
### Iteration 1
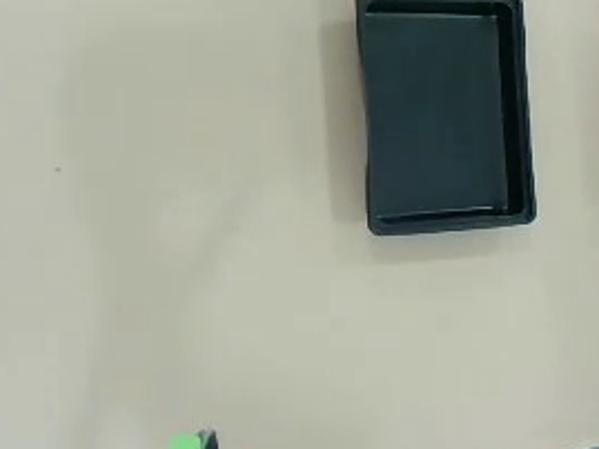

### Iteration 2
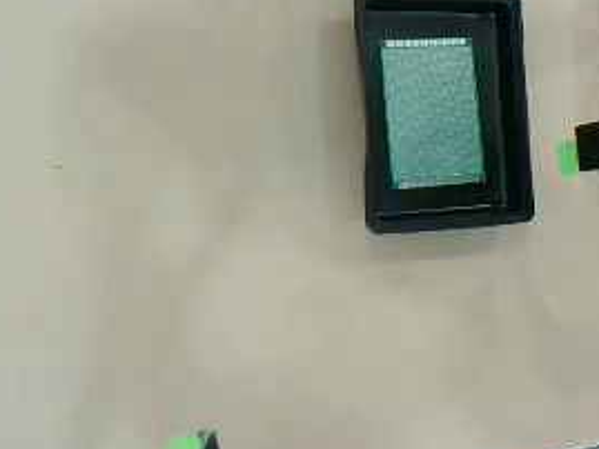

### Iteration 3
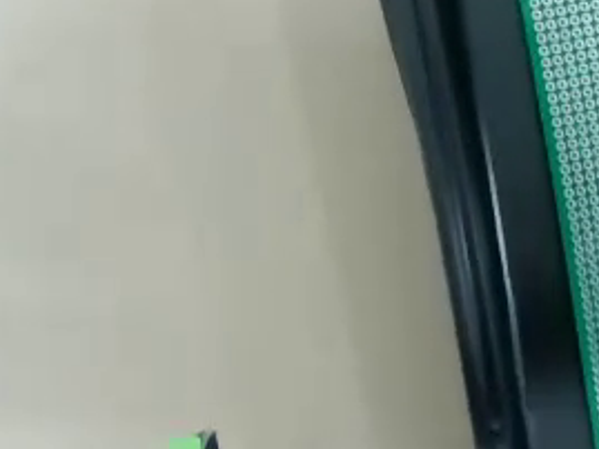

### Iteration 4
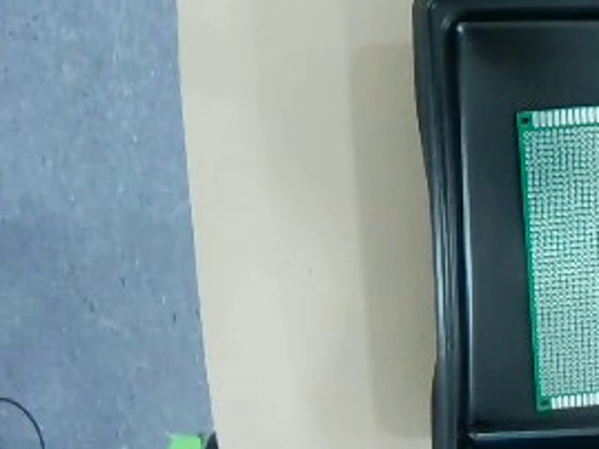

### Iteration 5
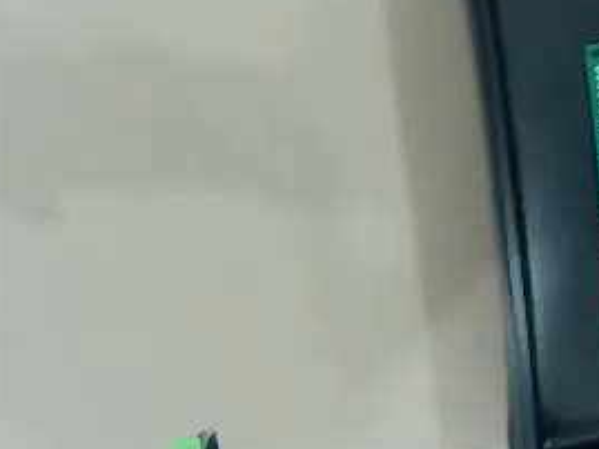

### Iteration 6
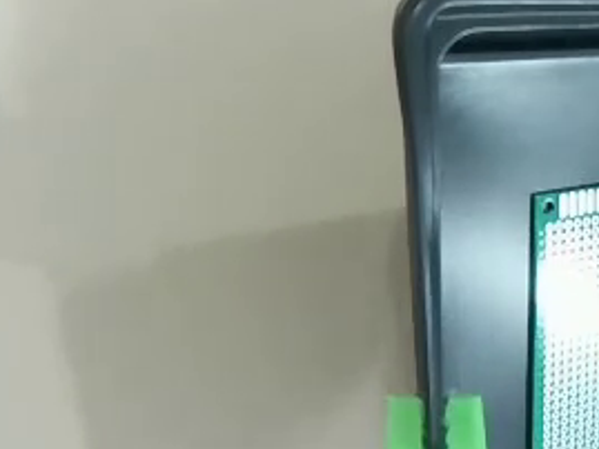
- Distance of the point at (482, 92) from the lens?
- 14.9cm
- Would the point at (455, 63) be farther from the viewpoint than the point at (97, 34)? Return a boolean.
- false
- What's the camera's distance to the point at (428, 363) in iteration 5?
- 25.4cm
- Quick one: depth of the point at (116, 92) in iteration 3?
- 17.6cm
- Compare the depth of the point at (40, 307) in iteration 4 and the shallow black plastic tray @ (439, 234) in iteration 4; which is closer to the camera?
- the shallow black plastic tray @ (439, 234) in iteration 4
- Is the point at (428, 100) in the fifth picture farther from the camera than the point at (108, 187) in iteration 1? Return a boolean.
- false
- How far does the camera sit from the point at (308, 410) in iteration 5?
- 26.2cm
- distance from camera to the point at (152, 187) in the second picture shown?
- 59.4cm
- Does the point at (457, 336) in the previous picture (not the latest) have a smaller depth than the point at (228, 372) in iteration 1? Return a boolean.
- true
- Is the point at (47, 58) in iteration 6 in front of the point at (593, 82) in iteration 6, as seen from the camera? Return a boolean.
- false
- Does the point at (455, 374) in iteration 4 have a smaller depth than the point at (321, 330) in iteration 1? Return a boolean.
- true
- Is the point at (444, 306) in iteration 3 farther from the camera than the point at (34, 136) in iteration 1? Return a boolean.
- false
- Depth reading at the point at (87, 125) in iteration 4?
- 122.8cm
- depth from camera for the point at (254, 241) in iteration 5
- 25.1cm
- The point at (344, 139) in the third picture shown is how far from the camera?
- 16.9cm
